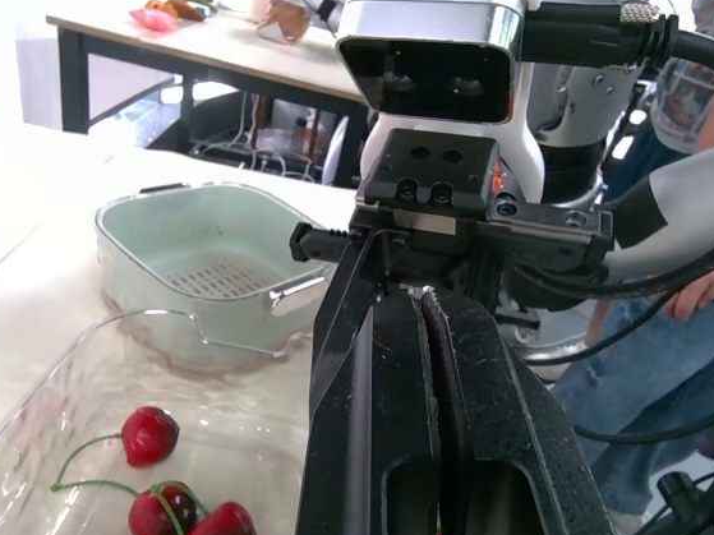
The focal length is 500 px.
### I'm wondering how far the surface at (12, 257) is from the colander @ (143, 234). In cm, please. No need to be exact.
approx. 12 cm

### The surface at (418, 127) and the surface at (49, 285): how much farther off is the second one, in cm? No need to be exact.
approx. 25 cm

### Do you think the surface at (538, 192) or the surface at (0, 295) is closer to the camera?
the surface at (538, 192)

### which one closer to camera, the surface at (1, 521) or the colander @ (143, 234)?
the surface at (1, 521)

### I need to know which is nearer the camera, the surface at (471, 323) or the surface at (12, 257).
the surface at (471, 323)

